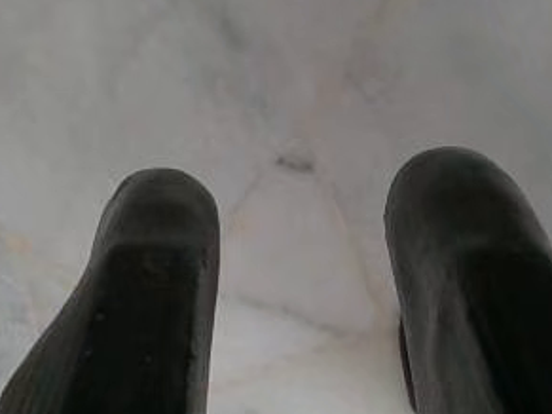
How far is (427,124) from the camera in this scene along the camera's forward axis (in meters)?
0.662

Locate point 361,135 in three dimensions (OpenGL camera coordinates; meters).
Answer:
(0.075, 0.063, -0.666)

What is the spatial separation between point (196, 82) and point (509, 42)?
27.7cm

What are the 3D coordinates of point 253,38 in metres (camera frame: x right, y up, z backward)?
(-0.020, 0.151, -0.674)

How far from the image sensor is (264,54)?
673mm

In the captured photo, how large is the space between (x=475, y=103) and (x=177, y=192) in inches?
23.68

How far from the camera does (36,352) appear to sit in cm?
7.2

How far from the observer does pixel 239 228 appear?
0.674m

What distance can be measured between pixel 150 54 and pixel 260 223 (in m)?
0.183

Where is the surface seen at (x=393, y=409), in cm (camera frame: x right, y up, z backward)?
(10.0, -17.2, -66.2)

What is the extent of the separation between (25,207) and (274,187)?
0.752ft

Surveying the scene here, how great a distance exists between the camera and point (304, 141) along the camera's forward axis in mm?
670

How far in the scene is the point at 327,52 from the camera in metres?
0.669

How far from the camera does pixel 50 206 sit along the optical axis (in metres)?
0.688

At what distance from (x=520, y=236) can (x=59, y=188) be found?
647 mm

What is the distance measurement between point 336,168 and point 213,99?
12.6cm

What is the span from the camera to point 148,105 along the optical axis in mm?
681

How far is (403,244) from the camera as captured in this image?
9.8 centimetres
